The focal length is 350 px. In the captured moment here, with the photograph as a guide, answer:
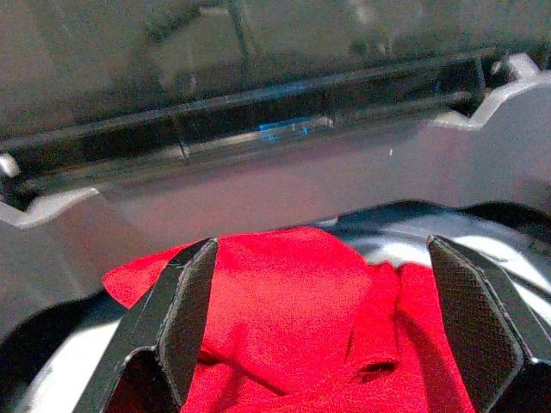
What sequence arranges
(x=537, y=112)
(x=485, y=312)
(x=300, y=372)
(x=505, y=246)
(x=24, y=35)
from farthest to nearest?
(x=505, y=246) > (x=537, y=112) > (x=24, y=35) > (x=300, y=372) > (x=485, y=312)

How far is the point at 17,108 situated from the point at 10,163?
3.2 cm

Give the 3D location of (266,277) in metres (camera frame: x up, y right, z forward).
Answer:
(-0.042, -0.006, 0.204)

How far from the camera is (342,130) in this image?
225mm

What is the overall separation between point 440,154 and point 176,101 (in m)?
0.179

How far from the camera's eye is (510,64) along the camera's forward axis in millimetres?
223

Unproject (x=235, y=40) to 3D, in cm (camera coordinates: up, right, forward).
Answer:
(9.9, -2.5, 20.8)

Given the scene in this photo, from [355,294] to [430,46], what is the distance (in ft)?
0.544

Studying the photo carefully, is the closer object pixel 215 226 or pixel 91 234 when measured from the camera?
pixel 91 234

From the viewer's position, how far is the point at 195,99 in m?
0.219

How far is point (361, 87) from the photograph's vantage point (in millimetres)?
224

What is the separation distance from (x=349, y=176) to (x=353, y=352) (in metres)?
0.130

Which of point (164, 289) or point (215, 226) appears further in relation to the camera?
point (215, 226)

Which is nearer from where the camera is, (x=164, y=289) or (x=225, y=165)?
(x=164, y=289)

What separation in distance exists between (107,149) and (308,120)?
0.420 ft

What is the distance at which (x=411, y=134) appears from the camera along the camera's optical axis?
0.233m

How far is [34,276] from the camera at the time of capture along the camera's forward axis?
21.0cm

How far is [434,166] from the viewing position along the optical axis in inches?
9.61

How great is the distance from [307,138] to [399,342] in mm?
131

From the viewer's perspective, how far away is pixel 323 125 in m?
0.226

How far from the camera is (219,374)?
176 mm

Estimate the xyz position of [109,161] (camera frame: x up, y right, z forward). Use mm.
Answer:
(27, -105, 218)

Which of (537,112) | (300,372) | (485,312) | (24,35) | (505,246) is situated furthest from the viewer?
(505,246)
